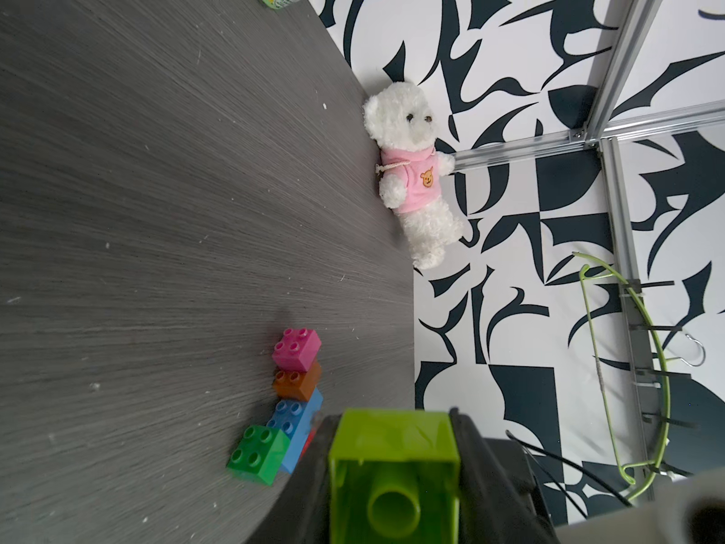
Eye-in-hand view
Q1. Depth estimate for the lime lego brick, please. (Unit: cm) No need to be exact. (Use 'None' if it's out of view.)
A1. ~8 centimeters.

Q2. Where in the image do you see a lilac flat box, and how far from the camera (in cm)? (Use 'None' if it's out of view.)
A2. None

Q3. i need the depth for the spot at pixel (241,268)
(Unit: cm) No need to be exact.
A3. ~27 centimeters.

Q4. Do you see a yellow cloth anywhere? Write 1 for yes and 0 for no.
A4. 0

